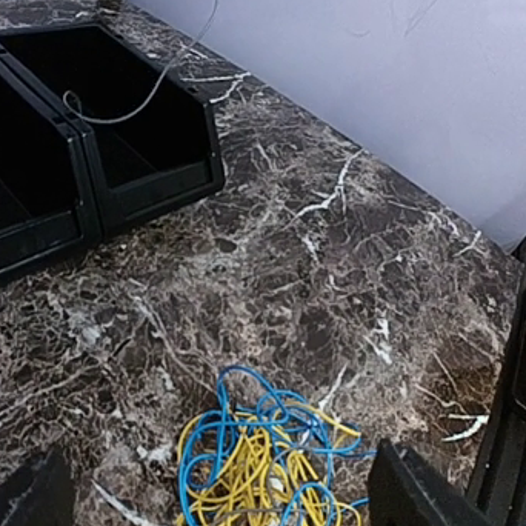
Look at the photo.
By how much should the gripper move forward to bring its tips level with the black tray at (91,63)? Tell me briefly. The axial distance from the jaws to the black tray at (91,63) is 15.1in.
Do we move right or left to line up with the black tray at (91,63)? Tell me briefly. To line up with the black tray at (91,63), the gripper must shift left.
